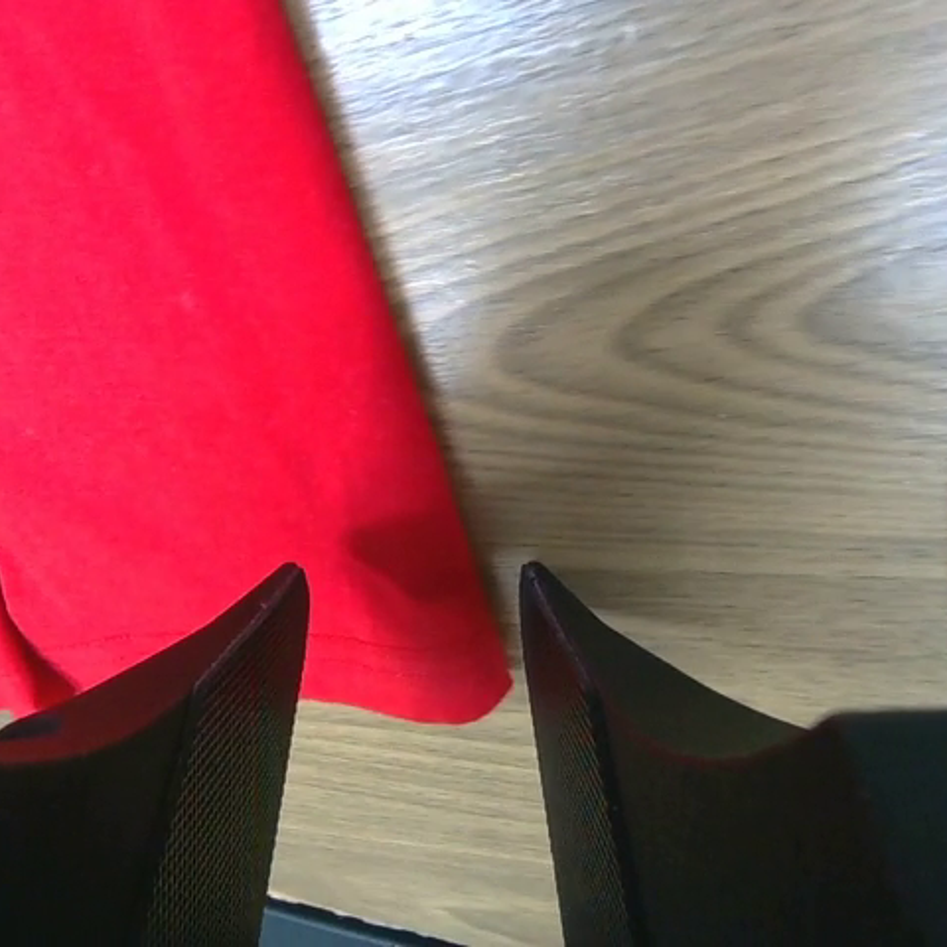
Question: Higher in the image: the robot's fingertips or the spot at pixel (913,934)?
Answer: the robot's fingertips

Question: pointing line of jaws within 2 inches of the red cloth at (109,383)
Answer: no

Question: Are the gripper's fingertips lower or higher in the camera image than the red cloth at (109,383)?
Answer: lower

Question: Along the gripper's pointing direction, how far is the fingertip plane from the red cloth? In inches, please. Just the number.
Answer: 1.4

